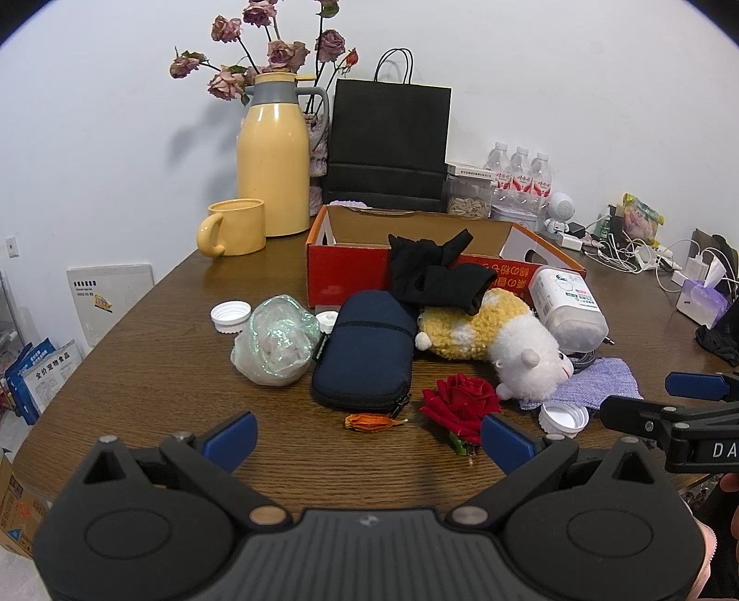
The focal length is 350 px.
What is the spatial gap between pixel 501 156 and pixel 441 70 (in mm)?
269

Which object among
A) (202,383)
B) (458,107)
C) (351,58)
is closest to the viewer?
(202,383)

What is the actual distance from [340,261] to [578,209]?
86.4 centimetres

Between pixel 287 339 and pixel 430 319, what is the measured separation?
0.121m

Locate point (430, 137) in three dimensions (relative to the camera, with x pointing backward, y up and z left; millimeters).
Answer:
(-648, 423, -129)

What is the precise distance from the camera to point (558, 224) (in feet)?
2.647

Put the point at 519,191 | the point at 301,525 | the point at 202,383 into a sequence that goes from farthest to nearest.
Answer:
the point at 519,191, the point at 202,383, the point at 301,525

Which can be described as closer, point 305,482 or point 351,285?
point 305,482

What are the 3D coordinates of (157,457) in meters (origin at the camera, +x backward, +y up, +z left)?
(-0.082, -0.036, 0.063)

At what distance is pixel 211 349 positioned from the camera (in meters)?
0.295

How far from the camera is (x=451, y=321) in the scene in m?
0.279

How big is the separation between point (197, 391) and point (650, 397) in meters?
0.429

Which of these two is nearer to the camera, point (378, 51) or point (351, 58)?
point (351, 58)

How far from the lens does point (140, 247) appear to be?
856 mm

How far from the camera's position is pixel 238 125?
708mm

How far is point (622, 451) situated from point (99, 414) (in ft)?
1.051

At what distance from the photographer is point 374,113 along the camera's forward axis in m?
0.628

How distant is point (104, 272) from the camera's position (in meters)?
0.879

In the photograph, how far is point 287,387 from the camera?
26.0 cm

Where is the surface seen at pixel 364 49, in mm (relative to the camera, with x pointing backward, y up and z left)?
(-622, 688, 15)

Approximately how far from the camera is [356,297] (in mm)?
323

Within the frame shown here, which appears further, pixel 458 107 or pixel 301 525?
pixel 458 107

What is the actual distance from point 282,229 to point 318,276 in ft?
0.971
